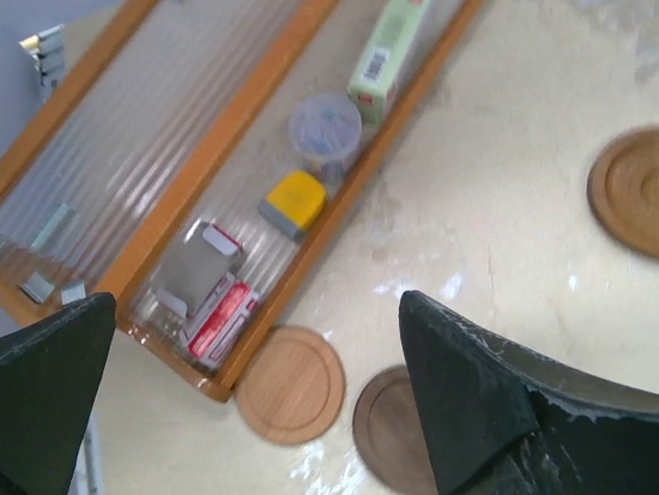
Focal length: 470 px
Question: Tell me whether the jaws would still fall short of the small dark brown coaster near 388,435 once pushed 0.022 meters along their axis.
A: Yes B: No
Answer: A

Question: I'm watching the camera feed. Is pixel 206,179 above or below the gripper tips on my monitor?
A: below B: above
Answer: B

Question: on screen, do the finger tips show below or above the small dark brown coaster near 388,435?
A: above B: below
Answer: A

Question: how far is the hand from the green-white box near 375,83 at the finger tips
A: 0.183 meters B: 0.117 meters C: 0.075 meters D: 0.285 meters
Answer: D

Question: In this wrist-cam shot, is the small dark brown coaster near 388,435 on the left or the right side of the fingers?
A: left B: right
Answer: B

